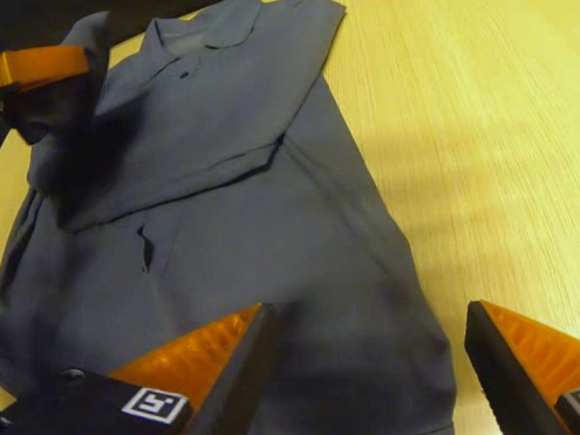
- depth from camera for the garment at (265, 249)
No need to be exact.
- 26 cm
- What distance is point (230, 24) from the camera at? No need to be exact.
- 45 cm
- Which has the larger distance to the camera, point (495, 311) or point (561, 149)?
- point (561, 149)
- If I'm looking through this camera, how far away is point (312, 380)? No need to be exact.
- 20 cm
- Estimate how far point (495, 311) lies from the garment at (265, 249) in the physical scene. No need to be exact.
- 16 cm
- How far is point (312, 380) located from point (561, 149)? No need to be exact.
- 23 cm
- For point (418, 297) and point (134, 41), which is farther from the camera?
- point (134, 41)
